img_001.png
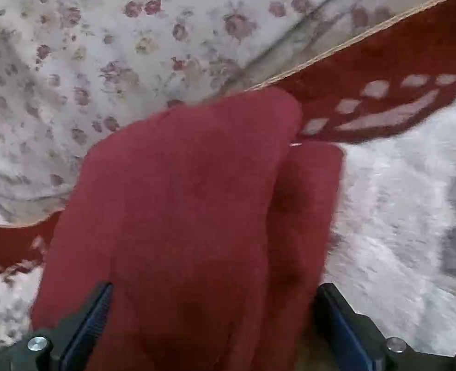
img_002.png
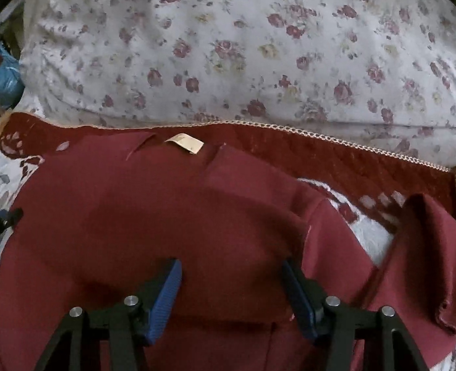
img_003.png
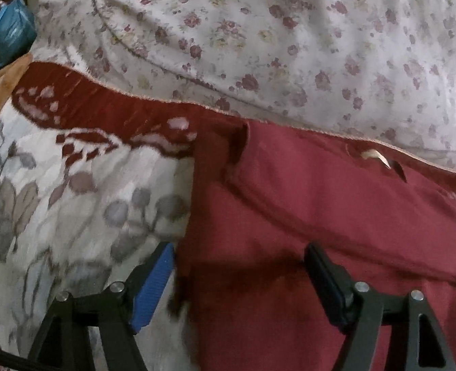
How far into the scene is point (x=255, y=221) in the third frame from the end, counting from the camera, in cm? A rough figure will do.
12 centimeters

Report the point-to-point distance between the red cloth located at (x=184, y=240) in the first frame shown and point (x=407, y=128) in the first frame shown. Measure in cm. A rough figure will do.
14 centimeters

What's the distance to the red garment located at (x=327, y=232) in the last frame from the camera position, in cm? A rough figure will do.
13 centimeters

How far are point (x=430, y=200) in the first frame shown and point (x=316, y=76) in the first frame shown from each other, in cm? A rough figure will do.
17 centimeters

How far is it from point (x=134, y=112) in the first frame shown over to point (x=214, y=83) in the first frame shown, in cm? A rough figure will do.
11 centimeters

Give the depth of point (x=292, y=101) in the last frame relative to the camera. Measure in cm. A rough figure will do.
28 centimeters

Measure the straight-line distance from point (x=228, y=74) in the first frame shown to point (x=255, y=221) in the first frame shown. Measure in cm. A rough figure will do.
20 centimeters

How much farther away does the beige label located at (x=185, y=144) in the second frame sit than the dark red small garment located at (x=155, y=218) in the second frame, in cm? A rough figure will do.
7 centimeters

